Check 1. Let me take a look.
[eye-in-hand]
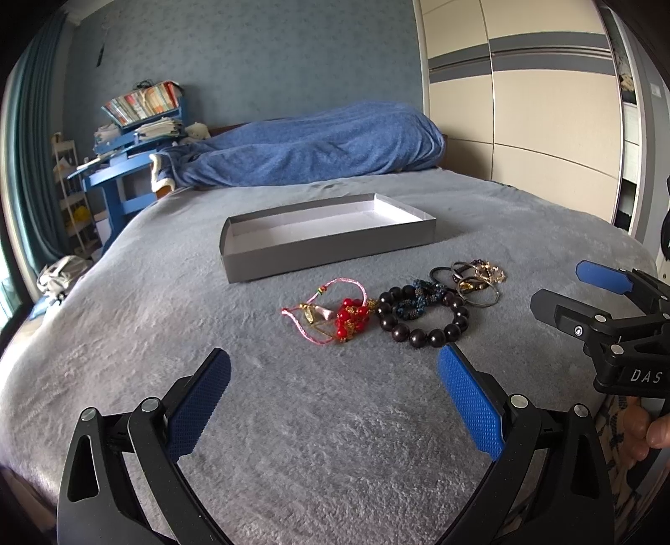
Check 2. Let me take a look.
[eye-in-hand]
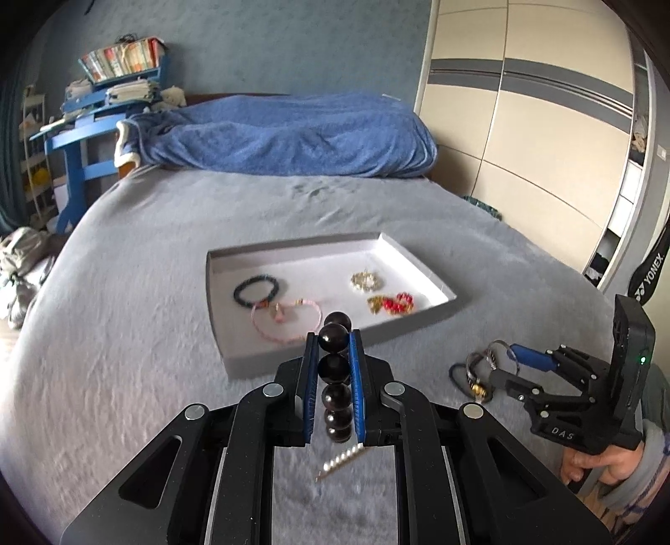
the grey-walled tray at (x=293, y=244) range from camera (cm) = 39
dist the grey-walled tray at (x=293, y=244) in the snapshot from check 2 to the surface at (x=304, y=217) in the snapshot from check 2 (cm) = 19
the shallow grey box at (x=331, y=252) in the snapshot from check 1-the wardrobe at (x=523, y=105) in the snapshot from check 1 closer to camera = shallow grey box
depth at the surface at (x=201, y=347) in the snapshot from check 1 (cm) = 20
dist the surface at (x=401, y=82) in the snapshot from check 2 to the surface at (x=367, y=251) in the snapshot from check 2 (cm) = 198
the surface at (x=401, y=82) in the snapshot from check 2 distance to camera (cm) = 161
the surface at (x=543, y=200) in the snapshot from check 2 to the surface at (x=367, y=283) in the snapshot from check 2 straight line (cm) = 130
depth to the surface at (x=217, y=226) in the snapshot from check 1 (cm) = 52
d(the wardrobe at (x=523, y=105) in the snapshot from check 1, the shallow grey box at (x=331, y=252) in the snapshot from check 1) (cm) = 157
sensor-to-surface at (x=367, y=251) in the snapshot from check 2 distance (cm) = 45
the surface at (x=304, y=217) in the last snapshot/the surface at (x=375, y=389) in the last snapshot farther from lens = surface at (x=304, y=217) in the last snapshot
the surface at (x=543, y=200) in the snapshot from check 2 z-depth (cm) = 99
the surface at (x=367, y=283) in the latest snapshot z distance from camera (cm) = 37
